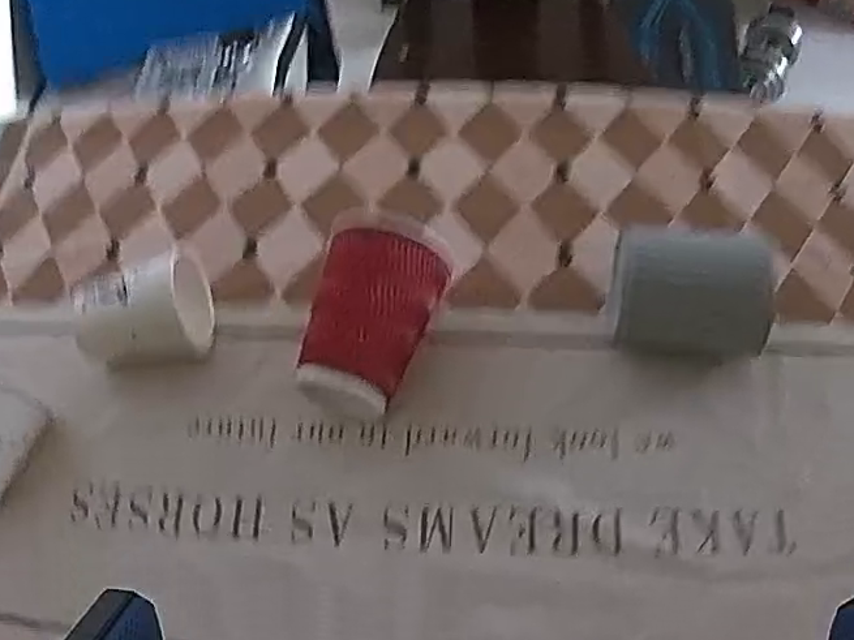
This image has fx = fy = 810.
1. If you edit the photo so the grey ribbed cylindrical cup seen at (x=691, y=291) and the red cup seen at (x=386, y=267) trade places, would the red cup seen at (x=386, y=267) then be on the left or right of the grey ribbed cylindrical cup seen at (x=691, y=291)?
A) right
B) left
A) right
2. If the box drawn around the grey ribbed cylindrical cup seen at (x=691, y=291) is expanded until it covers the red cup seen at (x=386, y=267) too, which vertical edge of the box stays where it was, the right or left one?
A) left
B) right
B) right
